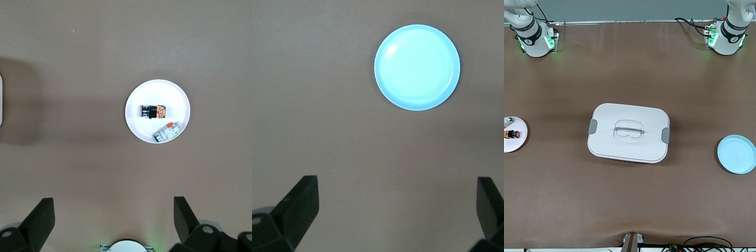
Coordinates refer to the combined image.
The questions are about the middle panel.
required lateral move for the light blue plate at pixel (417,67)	right
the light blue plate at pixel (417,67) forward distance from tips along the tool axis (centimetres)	44
